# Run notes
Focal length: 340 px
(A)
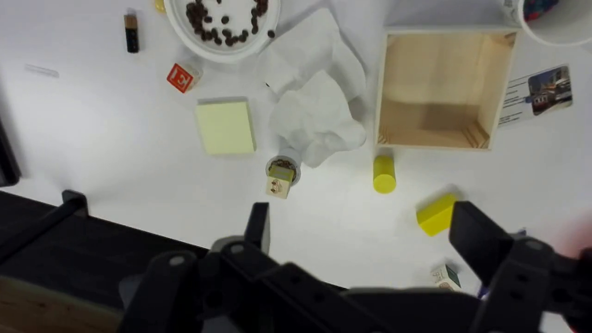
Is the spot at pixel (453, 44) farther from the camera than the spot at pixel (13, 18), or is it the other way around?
spot at pixel (13, 18)
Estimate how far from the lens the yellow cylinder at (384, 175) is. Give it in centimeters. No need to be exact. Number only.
42
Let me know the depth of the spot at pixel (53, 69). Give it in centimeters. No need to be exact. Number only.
52
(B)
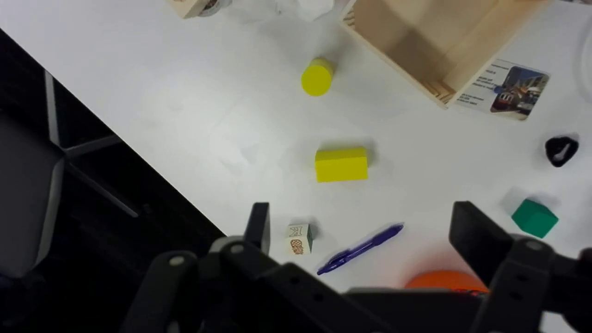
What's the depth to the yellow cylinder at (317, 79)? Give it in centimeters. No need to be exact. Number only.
32
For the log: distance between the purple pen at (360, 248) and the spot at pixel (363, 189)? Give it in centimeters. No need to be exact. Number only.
9
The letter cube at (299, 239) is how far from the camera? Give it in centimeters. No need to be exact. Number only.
43
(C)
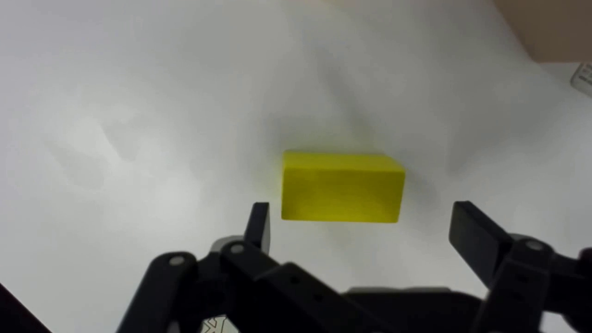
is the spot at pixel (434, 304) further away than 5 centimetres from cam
yes
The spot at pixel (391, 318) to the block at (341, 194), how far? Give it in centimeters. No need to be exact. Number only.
8
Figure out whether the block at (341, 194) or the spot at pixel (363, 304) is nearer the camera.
spot at pixel (363, 304)
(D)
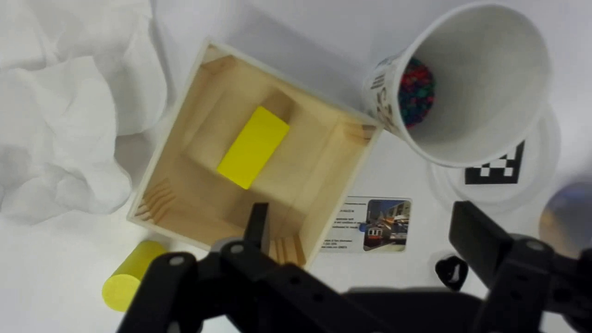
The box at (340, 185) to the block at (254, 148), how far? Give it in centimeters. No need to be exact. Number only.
7
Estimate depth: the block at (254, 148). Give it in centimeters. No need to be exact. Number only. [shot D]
26
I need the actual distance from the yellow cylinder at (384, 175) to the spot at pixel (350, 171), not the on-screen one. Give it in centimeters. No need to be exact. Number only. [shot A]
8
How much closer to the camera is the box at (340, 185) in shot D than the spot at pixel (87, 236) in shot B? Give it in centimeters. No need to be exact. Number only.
123
